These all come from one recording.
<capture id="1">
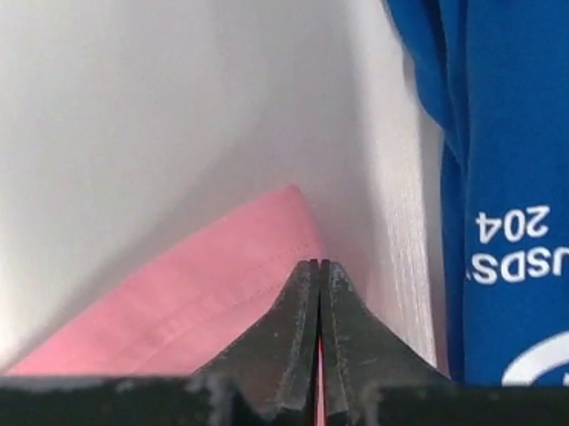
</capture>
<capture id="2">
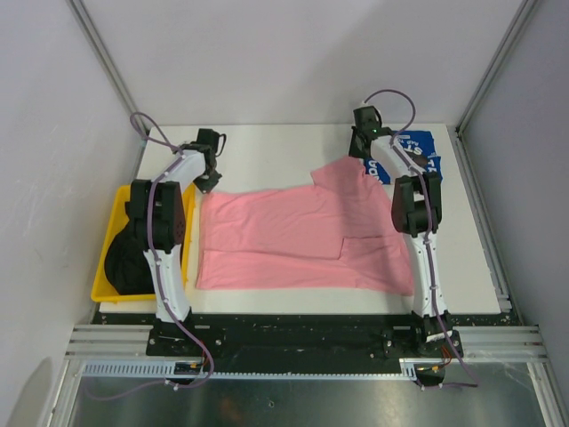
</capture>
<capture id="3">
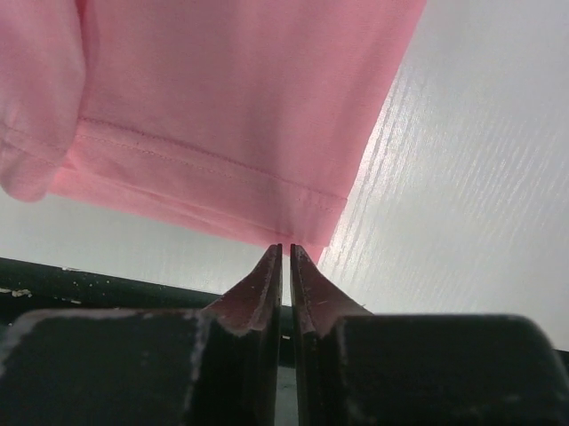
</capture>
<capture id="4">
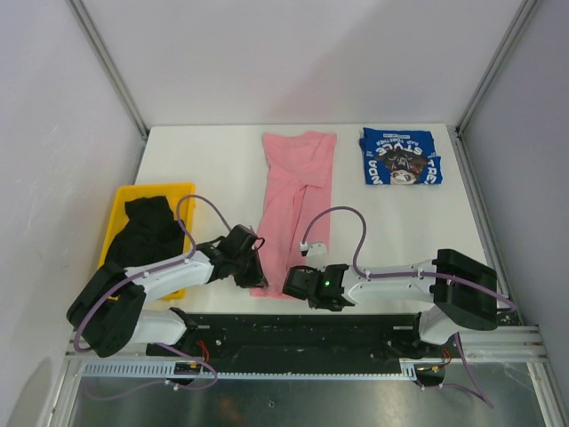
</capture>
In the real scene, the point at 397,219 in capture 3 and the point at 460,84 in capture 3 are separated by 62 millimeters, point to point.
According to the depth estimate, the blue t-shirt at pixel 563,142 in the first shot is 125 millimeters from the camera.
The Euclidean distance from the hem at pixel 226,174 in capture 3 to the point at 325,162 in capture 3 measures 41 millimeters.
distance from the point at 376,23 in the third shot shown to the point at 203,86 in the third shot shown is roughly 70 millimeters
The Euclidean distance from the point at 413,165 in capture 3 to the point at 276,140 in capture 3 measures 62 millimeters.
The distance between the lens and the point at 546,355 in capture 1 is 139 millimeters.
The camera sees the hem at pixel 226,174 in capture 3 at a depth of 146 millimeters.
